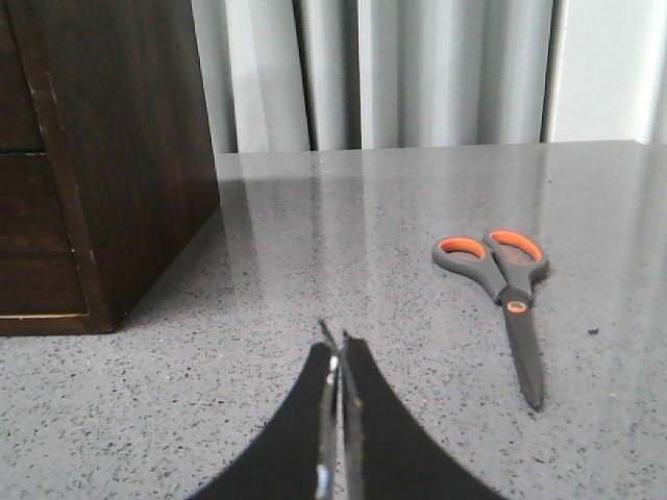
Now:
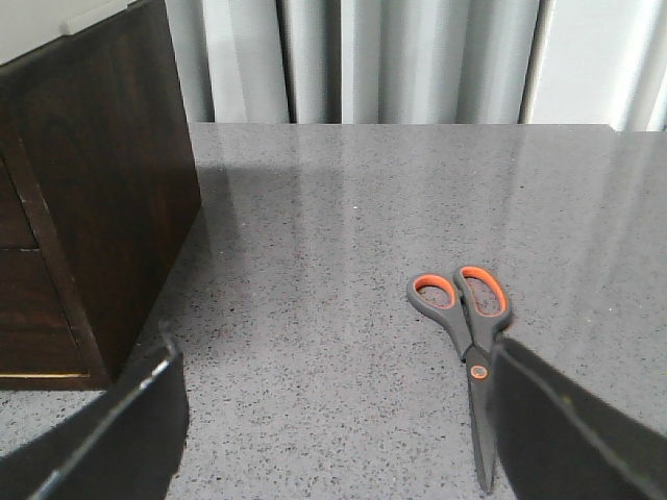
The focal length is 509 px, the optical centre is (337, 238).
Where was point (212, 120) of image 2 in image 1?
[235, 151]
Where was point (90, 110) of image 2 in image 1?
[108, 38]
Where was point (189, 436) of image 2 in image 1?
[191, 368]
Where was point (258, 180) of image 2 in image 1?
[278, 187]
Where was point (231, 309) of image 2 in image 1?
[245, 273]
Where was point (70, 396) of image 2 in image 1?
[66, 339]
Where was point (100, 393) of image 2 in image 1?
[98, 336]
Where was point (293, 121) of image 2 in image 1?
[314, 149]
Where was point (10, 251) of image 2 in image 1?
[16, 153]
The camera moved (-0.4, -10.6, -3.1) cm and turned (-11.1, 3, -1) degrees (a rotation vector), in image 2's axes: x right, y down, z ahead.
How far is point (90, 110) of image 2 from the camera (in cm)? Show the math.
Same point in image 1: (108, 38)
Lens distortion: small
With the camera's turn undone = (108, 38) rotated by (11.1, -3, 1) degrees = (53, -100)
Disparity in y = -100 - 110 = -210 px
Pixels from centre = -100 - 238 = -338 px
Depth = (focal length * move down - pixels from centre * move ahead) / disparity = (509 * (-10.6) - (-338) * (-3.1)) / (-210) = (-5395.4 - 1047.8) / (-210) = -6443.2 / (-210) = 30.7 cm
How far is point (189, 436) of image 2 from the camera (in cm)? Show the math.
Same point in image 1: (191, 368)
Lens distortion: small
With the camera's turn undone = (191, 368) rotated by (11.1, -3, 1) degrees = (165, 265)
Disparity in y = 265 - 436 = -171 px
Pixels from centre = 265 - 238 = 27 px
Depth = (focal length * move down - pixels from centre * move ahead) / disparity = (509 * (-10.6) - 27 * (-3.1)) / (-171) = (-5395.4 - (-83.7)) / (-171) = -5311.7 / (-171) = 31.1 cm
